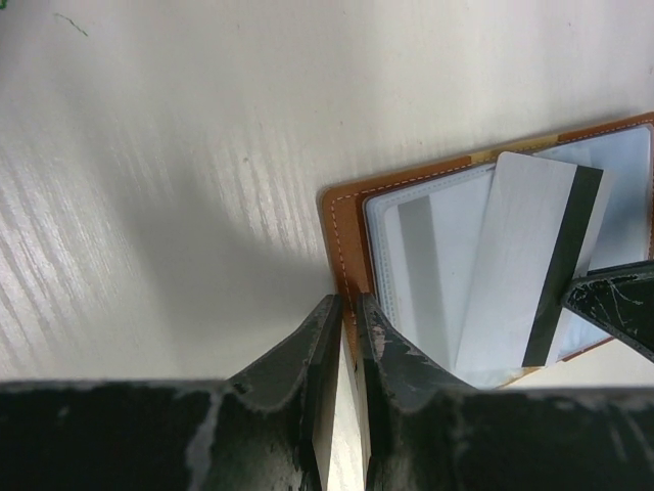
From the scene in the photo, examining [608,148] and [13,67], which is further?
[608,148]

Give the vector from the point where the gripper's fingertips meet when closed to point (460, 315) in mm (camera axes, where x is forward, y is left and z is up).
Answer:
(11, -43, -7)

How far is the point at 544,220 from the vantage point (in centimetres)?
16.1

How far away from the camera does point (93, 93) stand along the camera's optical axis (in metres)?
0.109

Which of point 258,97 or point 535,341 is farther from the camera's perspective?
point 535,341

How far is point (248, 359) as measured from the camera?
14.0 centimetres

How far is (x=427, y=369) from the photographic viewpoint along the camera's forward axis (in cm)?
8.2

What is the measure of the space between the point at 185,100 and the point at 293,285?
0.061 meters

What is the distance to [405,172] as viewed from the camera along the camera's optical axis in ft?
0.473

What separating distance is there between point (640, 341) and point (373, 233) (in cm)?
10.5

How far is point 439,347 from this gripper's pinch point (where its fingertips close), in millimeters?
41

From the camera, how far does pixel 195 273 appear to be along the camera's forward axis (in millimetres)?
128

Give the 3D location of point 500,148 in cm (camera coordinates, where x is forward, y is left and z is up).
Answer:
(15.4, -6.2, 3.4)

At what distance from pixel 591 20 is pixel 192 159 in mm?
154

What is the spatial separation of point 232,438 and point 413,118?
12.7cm

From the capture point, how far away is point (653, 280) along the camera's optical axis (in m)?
0.147

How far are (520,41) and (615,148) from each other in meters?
0.062

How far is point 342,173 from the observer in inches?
5.41

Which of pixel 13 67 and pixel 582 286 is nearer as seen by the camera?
pixel 13 67

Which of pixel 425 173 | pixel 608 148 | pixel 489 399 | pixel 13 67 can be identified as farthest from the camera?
pixel 608 148

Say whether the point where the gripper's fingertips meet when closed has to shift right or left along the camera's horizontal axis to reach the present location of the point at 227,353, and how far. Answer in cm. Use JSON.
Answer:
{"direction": "left", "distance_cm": 3.6}

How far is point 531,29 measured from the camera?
0.151m

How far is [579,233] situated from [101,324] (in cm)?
16.9

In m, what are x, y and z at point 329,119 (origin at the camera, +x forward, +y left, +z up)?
(0.132, -0.001, 0.038)

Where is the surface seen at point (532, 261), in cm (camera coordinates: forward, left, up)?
(16.5, -7.9, -0.6)

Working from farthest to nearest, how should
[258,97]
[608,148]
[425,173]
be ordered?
1. [608,148]
2. [425,173]
3. [258,97]

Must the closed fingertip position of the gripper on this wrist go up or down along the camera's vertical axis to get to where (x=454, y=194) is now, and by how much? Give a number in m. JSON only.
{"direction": "up", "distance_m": 0.036}
